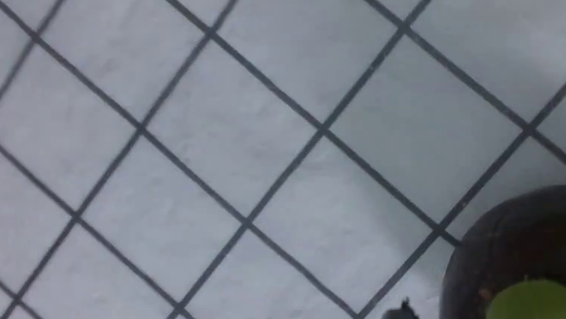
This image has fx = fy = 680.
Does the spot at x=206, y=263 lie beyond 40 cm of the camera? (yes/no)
No.
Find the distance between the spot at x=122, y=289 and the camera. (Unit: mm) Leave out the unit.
258
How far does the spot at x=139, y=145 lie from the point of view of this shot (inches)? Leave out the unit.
9.9
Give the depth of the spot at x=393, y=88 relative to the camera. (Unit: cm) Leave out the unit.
21.5
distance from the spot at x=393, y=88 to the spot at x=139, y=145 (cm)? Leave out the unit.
9.6
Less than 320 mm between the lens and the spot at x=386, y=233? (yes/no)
Yes.
